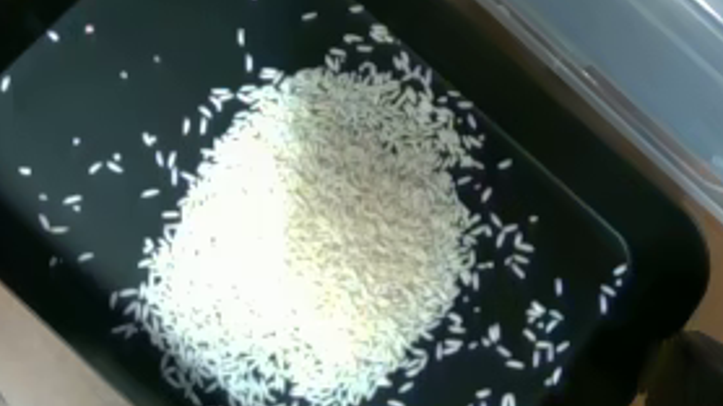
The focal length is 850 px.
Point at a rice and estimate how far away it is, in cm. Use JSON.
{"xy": [323, 225], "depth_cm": 34.1}
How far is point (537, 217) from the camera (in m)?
0.35
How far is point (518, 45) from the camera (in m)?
0.37
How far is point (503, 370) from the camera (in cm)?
33.7
